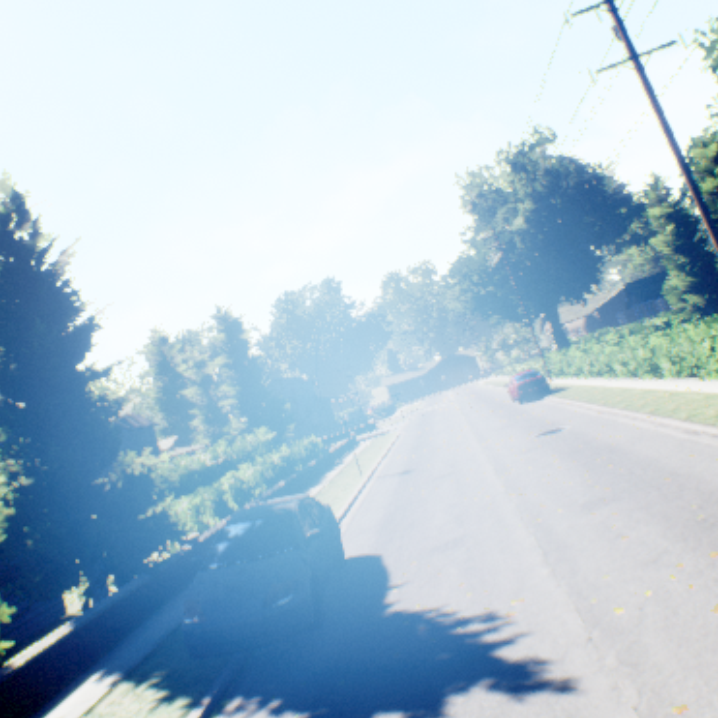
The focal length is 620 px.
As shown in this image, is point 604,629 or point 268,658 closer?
point 604,629

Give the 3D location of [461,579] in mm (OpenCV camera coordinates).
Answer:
(1461, 3187, 9526)

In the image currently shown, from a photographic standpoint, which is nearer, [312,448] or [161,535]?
[161,535]

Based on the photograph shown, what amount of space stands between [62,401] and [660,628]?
42.2 feet

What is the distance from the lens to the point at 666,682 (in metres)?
5.47

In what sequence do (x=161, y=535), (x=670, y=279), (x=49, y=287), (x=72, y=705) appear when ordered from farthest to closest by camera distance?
(x=670, y=279) > (x=161, y=535) > (x=49, y=287) > (x=72, y=705)

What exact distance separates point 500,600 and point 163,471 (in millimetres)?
9273

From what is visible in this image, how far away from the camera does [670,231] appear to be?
157 feet

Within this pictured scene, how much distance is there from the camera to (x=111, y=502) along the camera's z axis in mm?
14117

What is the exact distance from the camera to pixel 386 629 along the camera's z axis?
849 cm

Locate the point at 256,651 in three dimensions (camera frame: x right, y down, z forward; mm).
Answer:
(-1517, 4179, 9275)

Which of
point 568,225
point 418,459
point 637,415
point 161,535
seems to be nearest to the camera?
point 161,535

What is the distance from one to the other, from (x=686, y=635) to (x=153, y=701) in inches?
247

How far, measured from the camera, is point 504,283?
65.0 m

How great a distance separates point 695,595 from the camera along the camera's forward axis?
268 inches

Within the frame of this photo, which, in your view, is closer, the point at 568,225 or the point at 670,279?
the point at 670,279

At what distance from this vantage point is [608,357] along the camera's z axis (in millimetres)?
32232

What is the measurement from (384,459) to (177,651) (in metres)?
20.5

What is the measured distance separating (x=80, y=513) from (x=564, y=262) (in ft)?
192

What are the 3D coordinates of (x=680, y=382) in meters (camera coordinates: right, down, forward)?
(11.24, 0.72, 22.86)

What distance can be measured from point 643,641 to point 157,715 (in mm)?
5551

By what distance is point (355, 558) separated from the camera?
12.9m

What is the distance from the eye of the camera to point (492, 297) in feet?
231
